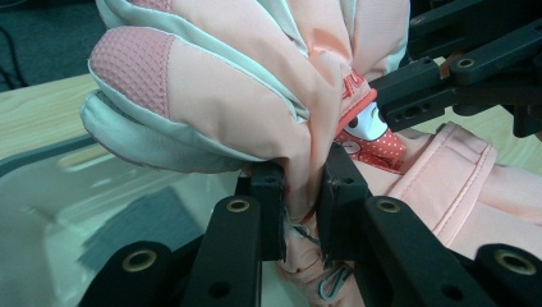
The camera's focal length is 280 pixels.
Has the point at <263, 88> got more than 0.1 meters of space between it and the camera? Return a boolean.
False
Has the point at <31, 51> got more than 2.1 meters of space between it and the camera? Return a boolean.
False
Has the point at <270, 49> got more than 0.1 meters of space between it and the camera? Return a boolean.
False
